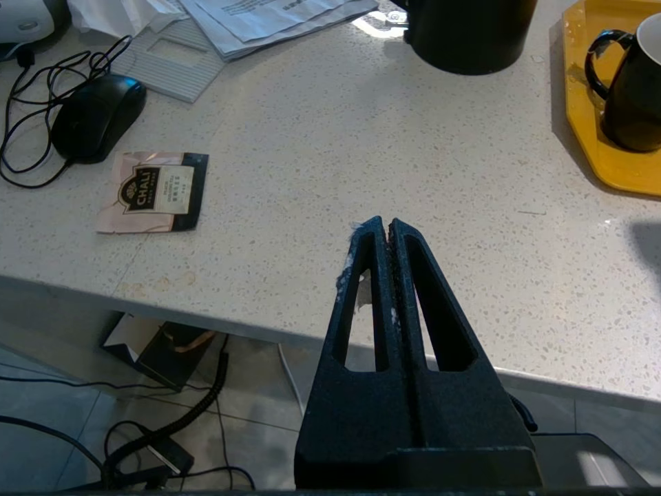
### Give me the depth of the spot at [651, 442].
I'd say 1033 millimetres.

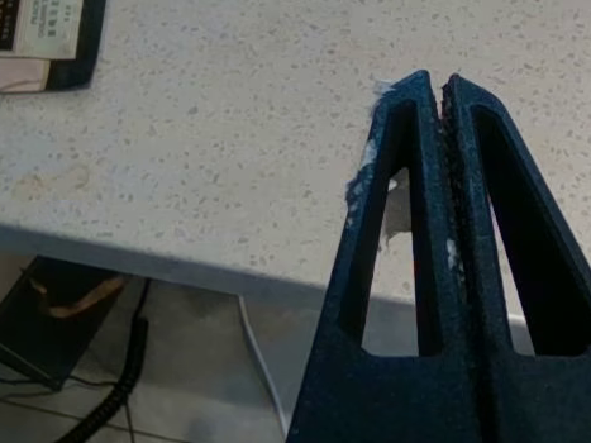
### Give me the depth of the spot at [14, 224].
I'd say 392 millimetres.

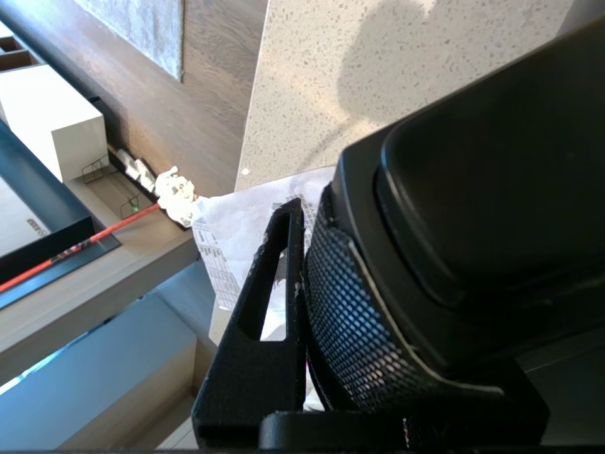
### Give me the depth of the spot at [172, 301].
I'd say 3595 millimetres.

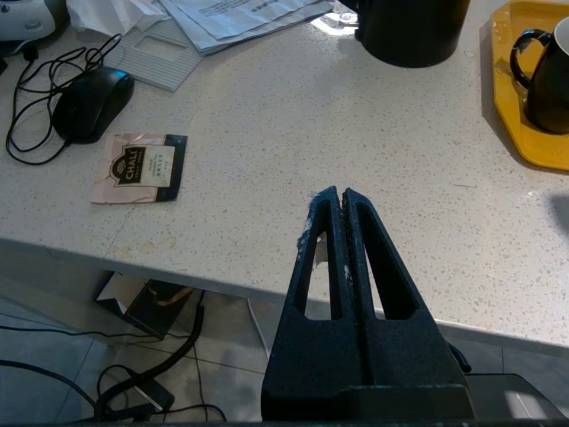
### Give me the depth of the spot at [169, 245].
I'd say 388 millimetres.

